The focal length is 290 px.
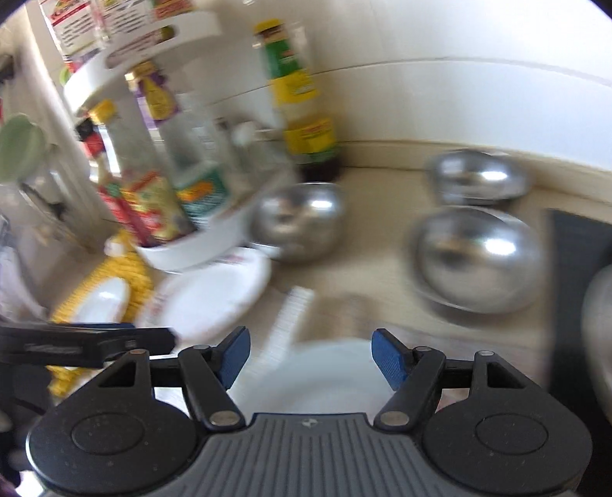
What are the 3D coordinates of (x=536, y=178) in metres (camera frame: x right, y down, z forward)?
(0.296, -0.096, 0.277)

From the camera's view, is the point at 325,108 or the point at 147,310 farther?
the point at 325,108

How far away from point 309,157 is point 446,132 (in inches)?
7.66

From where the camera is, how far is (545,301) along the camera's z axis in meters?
0.178

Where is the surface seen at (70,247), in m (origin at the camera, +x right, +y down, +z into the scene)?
(-0.649, -0.013, 0.600)

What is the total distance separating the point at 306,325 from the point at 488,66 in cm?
35.1

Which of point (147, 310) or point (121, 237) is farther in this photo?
point (121, 237)

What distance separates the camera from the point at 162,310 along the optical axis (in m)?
0.304

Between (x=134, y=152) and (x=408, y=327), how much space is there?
0.333 metres

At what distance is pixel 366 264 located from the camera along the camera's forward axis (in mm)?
281

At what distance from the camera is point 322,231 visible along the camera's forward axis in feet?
0.893

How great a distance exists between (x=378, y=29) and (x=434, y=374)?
0.381 meters

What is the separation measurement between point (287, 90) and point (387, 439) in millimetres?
381

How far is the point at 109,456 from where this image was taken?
0.034 metres

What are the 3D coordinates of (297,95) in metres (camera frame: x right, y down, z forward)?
(-0.011, -0.201, 0.340)

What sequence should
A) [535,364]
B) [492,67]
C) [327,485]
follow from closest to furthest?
[327,485] < [535,364] < [492,67]

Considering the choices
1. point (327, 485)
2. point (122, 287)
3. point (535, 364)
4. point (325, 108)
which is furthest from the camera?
point (325, 108)

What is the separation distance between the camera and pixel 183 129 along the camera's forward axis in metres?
0.270

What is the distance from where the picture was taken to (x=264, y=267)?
287 mm

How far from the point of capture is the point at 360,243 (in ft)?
1.007

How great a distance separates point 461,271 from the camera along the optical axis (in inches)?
8.19

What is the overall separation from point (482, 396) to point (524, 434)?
0.018 metres

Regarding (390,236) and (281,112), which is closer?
(390,236)
